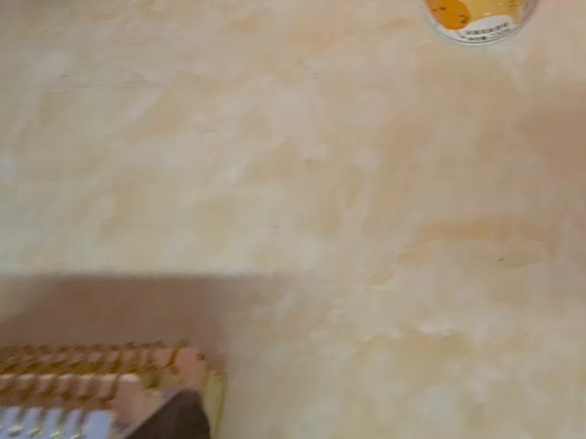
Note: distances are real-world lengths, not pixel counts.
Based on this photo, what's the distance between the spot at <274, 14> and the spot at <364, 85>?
0.088 m.
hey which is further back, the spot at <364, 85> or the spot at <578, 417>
The spot at <364, 85>.
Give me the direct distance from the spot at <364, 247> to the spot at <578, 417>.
0.127 m.
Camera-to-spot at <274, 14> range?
0.376 m.
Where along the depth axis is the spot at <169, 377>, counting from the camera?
0.267 m.
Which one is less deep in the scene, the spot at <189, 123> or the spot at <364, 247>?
The spot at <364, 247>.
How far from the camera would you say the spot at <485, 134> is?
0.290 m.
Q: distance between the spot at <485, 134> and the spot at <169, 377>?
0.180 m.
